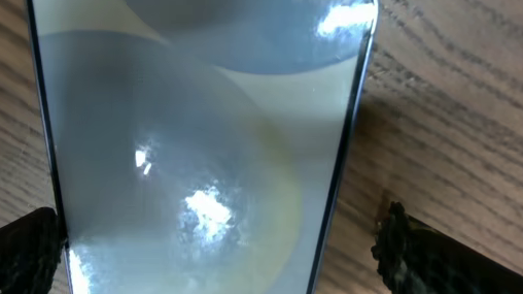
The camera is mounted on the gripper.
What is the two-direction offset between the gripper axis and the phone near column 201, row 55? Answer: It's 0.5 centimeters left and 4.8 centimeters up.
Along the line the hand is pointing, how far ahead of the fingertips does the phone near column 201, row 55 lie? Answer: Something like 0.7 centimeters.
